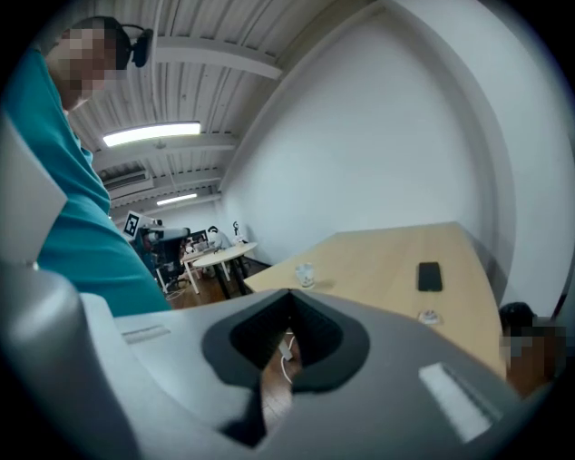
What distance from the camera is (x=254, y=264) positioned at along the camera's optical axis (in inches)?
137.22

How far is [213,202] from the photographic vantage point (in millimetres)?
5062

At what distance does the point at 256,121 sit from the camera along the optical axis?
66.44 inches

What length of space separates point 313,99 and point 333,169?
77.8cm

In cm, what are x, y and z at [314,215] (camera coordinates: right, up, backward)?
(30.6, 16.5, -152.8)

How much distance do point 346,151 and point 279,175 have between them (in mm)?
1011

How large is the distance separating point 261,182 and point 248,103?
1328 millimetres

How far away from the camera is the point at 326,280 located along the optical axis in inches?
20.72

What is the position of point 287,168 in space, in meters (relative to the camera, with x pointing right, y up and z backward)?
(-0.007, 0.790, -1.645)

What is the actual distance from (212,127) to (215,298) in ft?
10.106

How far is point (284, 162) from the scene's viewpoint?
5.421 ft

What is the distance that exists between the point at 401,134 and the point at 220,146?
2.776 meters

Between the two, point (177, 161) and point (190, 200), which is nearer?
point (177, 161)

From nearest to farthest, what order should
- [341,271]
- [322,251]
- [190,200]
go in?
[341,271] < [322,251] < [190,200]

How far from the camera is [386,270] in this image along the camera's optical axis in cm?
43.7

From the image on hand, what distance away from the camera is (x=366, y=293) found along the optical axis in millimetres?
368

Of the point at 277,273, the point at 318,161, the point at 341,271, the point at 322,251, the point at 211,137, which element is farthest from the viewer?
the point at 211,137

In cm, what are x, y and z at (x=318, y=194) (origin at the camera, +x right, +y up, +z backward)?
(33.2, 37.5, -139.3)

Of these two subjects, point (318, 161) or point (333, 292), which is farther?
point (318, 161)

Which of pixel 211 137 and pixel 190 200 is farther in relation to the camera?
pixel 190 200

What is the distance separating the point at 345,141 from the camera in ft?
3.206

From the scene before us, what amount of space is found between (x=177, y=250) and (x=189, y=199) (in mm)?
5365

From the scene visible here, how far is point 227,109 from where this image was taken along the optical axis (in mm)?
1644
